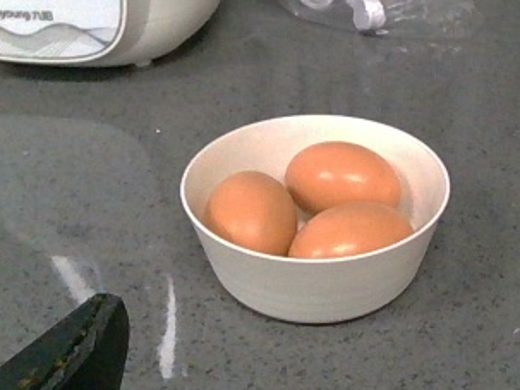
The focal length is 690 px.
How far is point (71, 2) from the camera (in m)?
0.459
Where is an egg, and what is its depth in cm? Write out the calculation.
Position in the image: (249, 210)
Opposite edges: (212, 193), (295, 226)
Span in the image = √((295 − 212)² + (226 − 193)²) = 89 px
Physical span ≈ 4.1 cm
Depth = focal length × physical span ÷ span in the image = 690 × 4.1 ÷ 89 = 31.8 cm
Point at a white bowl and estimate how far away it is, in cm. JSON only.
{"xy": [332, 289], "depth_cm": 26.9}
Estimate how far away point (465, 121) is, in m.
0.457
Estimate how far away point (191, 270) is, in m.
0.324
